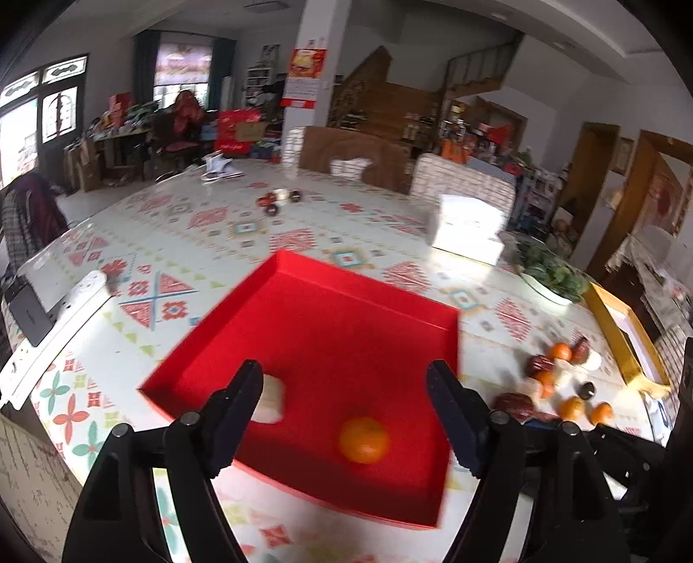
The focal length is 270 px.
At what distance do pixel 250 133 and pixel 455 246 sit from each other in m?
2.602

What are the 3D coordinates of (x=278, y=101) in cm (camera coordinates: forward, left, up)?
(218.8, 69.3, 197.9)

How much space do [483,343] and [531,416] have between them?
4.78 inches

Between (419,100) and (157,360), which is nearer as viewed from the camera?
(157,360)

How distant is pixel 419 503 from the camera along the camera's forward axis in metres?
0.149

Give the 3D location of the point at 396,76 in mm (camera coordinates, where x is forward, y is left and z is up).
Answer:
(3554, -923, 3855)

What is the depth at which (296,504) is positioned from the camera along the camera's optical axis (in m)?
0.142

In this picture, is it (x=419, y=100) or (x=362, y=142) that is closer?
(x=362, y=142)

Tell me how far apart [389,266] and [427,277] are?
6.3 centimetres

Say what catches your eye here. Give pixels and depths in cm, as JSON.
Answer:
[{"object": "pale beige chunk", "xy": [271, 398], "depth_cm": 18.2}, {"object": "red tray", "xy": [359, 303], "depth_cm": 31.9}, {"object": "orange", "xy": [362, 439], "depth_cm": 16.4}]

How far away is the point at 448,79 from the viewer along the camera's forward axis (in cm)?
286.7

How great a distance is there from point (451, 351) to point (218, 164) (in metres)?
0.772

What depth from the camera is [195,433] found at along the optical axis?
64mm

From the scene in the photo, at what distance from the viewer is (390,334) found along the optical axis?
0.287 meters

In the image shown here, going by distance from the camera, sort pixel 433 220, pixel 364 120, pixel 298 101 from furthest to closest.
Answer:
pixel 364 120 > pixel 298 101 > pixel 433 220

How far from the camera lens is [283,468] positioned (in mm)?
160

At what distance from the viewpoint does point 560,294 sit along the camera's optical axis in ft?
1.339

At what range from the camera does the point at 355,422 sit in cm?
17.5
